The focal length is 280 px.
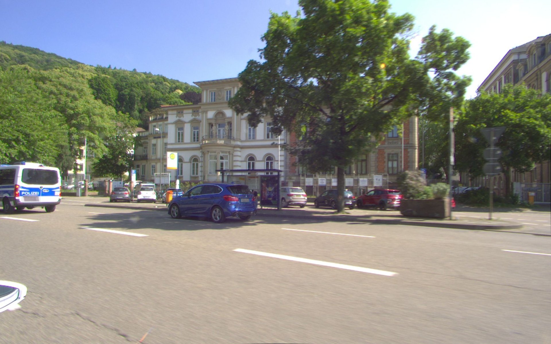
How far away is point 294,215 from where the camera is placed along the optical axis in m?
13.6

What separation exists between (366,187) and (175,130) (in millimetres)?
26969

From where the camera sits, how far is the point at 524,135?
21.6 meters

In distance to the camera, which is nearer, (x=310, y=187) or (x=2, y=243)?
(x=2, y=243)

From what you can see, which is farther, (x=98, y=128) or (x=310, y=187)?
(x=98, y=128)

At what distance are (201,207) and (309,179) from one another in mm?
18252

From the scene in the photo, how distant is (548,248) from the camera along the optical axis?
6.74m

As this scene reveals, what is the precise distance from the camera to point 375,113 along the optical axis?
12.8 meters

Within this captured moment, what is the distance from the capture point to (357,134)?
1662cm

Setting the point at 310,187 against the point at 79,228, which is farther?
the point at 310,187

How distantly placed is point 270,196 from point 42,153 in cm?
3333

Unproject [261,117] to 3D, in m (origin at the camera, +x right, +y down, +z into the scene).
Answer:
(-0.75, -2.94, 14.33)

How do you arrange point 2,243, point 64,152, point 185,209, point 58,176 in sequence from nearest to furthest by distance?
point 2,243 < point 185,209 < point 58,176 < point 64,152

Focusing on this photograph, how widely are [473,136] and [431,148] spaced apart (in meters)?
48.6

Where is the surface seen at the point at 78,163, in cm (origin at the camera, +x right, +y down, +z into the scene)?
(-3988, -259, 5692)

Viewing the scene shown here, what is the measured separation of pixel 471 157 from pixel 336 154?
55.9 ft

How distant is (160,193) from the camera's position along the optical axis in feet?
102

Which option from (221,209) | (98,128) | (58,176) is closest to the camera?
(221,209)

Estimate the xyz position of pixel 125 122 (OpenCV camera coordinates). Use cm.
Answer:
(-3125, -1101, 5868)

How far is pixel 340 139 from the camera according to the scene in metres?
14.8

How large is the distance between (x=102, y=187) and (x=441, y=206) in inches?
1683

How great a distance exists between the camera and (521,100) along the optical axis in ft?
74.7

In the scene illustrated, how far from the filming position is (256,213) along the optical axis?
11.2 meters
